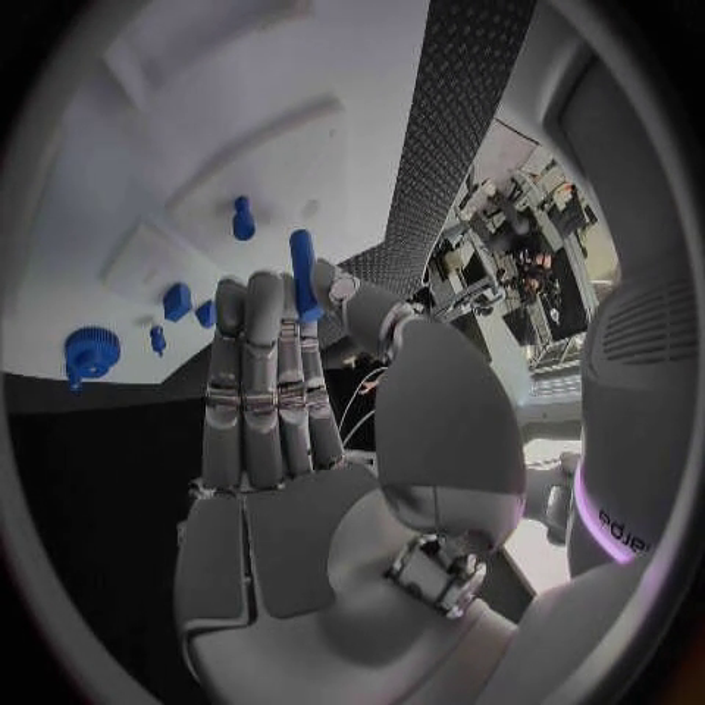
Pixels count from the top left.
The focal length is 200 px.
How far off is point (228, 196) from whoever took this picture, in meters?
About 0.088 meters.

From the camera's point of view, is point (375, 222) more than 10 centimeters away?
yes

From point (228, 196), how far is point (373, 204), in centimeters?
Just about 12.7 centimeters.

